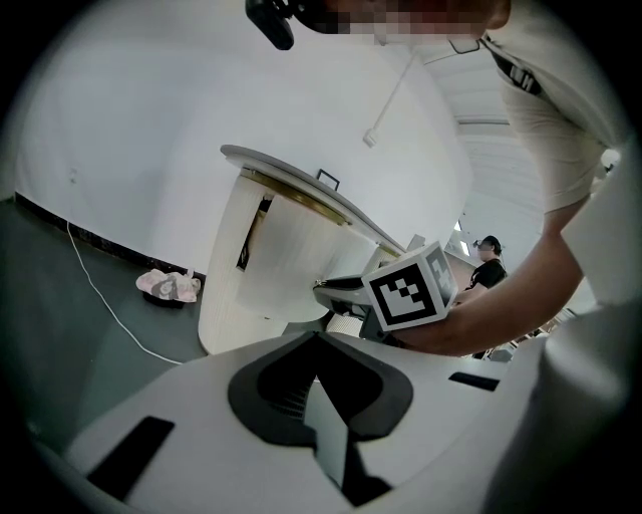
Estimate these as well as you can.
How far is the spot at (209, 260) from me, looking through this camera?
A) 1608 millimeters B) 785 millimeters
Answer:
B)
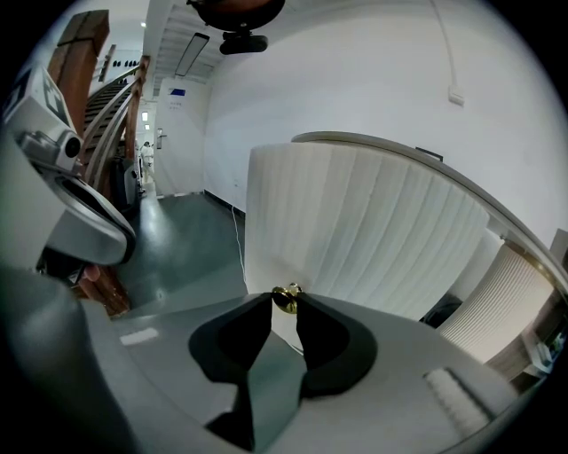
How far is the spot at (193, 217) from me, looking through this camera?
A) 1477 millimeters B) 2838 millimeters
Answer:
A)
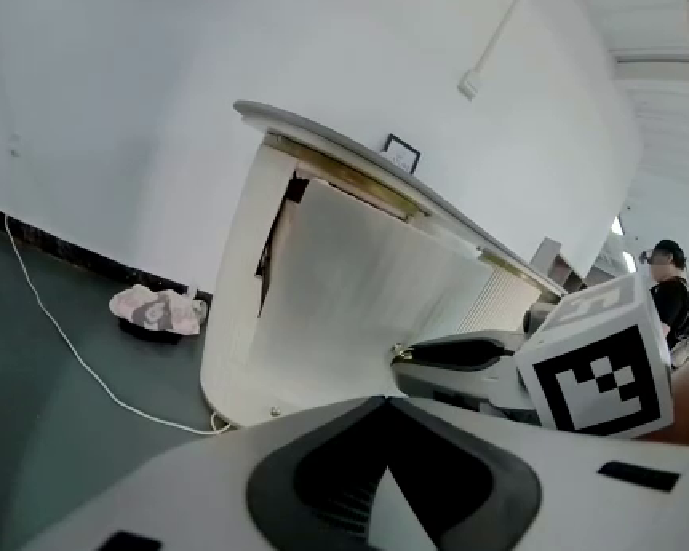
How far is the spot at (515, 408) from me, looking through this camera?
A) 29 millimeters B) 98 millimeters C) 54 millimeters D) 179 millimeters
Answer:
B)
